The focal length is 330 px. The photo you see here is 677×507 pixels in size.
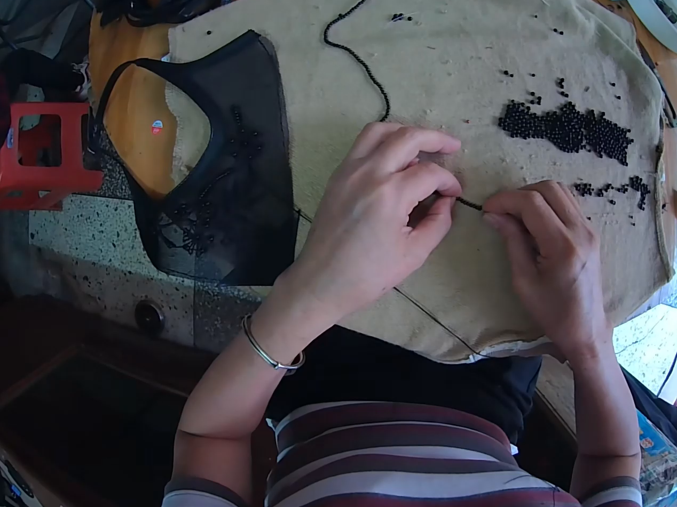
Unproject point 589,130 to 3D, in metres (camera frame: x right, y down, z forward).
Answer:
(0.207, -0.110, 0.202)

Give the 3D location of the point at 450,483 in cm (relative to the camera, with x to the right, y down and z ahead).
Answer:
(7.3, 15.6, 17.4)

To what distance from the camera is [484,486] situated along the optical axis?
16.8cm

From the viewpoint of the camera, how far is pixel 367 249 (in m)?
0.183

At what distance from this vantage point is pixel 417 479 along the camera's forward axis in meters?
0.178

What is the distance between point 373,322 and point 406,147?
5.27 inches

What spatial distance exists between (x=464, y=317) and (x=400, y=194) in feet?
0.403

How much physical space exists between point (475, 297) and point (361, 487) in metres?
0.164

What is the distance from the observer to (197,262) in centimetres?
22.3

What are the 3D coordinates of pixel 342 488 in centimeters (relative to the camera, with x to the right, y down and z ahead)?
(-0.1, 15.3, 17.4)

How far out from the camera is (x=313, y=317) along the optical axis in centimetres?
20.0

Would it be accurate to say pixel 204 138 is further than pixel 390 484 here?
Yes

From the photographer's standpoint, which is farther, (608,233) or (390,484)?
(608,233)

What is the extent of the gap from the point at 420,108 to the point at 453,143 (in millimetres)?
37

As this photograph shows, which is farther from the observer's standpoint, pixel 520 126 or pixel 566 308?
pixel 520 126

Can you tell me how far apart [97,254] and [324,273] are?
129.9 centimetres

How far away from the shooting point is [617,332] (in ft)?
3.060

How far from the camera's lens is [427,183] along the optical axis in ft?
0.606

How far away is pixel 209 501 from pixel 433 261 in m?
0.253

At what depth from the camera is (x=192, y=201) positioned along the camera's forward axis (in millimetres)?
222

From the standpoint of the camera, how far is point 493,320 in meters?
0.236
